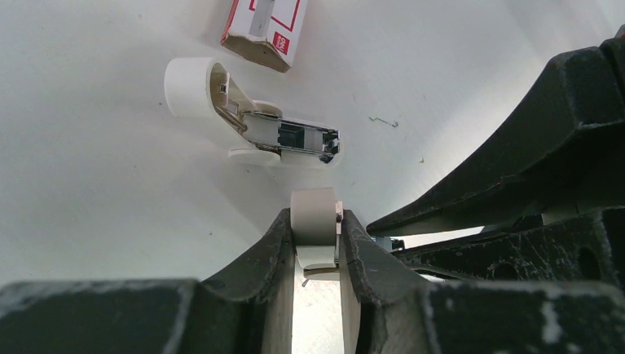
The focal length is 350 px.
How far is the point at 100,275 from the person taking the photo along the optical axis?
0.156 metres

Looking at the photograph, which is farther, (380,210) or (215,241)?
(380,210)

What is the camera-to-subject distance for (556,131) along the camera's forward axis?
0.083 m

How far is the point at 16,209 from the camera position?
14.8 cm

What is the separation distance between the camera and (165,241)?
168mm

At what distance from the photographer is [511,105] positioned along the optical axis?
0.280 m

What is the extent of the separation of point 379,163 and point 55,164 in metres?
0.169

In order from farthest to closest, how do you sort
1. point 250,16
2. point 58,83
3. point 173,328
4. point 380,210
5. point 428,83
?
point 428,83, point 380,210, point 250,16, point 58,83, point 173,328

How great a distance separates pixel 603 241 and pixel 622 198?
22 millimetres

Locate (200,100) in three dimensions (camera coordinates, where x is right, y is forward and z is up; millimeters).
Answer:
(-37, 118, 25)

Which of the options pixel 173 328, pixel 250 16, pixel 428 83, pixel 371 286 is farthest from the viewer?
pixel 428 83

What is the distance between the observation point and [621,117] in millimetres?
73

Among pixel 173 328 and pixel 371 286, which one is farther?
pixel 371 286

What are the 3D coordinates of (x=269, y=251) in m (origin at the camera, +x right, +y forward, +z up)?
(-0.012, 0.099, -0.021)

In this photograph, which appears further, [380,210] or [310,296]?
[380,210]

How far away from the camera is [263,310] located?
7.1 centimetres

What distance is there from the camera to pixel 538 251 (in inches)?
3.56

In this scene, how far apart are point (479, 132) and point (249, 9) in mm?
185

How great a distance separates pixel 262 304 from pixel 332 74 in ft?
0.570

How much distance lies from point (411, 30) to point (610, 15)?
0.286 m

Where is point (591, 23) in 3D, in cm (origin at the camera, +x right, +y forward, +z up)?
(28.6, 34.8, 15.8)

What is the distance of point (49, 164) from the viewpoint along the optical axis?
15.5cm

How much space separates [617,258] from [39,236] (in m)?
0.194
